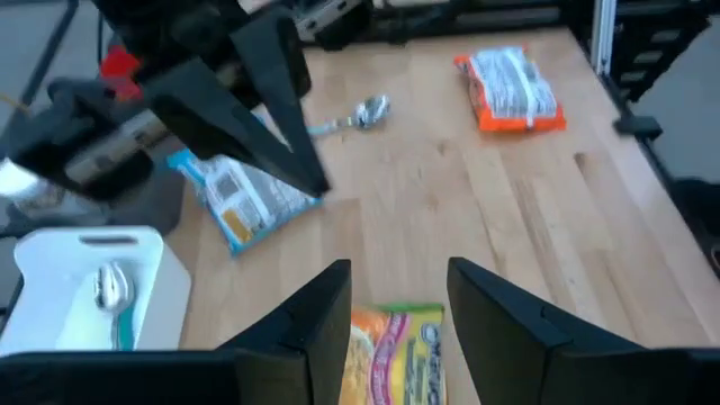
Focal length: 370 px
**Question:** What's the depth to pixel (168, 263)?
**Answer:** 13.5 inches

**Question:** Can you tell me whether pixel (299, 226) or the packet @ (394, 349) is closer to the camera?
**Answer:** the packet @ (394, 349)

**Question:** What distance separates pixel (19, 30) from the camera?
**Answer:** 81.0 inches

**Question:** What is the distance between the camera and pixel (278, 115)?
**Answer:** 6.2 inches

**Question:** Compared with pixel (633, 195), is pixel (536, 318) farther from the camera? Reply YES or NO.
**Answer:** NO

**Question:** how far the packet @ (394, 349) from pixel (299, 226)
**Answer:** 7.0 inches

